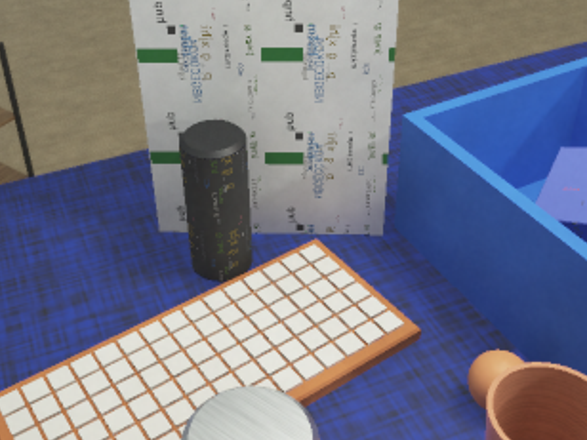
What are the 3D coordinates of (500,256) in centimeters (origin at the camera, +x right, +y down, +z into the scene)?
(15.1, 2.5, 60.9)

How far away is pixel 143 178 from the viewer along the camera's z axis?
799 mm

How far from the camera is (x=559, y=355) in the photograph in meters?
0.586

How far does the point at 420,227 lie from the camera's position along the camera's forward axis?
0.698 metres

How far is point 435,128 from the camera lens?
64.6cm

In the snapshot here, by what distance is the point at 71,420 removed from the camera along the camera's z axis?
556 millimetres

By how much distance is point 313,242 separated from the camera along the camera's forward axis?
2.301 feet

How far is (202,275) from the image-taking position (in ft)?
2.232

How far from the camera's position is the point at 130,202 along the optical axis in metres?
0.768

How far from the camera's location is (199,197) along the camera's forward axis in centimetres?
62.5
